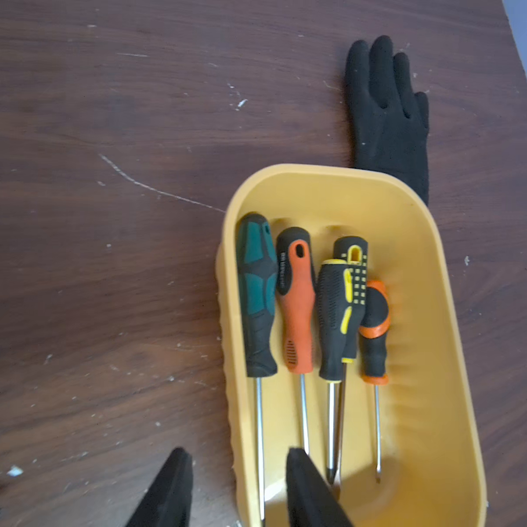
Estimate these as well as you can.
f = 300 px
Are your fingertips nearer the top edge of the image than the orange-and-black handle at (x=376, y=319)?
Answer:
No.
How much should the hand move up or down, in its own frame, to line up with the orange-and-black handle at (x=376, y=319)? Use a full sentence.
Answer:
The gripper's vertical error to the orange-and-black handle at (x=376, y=319), expressed in its own frame, is 4.3 centimetres down.
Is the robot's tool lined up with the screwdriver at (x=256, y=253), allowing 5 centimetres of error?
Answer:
Yes
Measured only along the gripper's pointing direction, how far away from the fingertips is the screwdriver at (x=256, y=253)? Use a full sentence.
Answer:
Along where the gripper points, the separation between its tips and the screwdriver at (x=256, y=253) is 12.7 centimetres.
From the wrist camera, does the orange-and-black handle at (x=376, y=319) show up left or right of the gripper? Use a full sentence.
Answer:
With respect to the fingers, the orange-and-black handle at (x=376, y=319) is located on the right.
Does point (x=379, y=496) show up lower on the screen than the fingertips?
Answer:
Yes.
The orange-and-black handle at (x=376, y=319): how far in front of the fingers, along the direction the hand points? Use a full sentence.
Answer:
The orange-and-black handle at (x=376, y=319) lies ahead of the gripper tips, along the gripper axis, by 13.8 centimetres.
